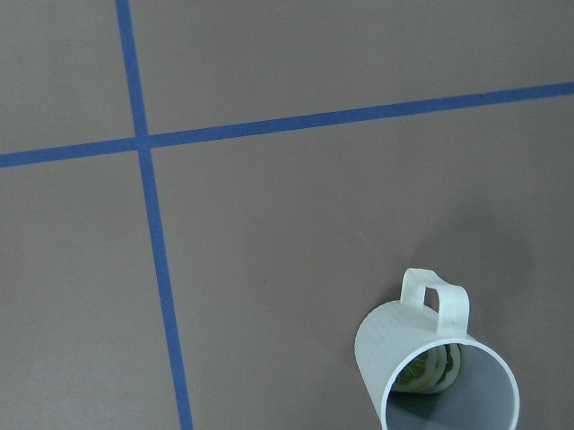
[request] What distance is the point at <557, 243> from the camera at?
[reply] 33.6 centimeters.
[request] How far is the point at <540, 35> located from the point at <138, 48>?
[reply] 31.0 centimeters.
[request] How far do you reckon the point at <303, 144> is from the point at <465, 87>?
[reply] 13.4 centimeters.
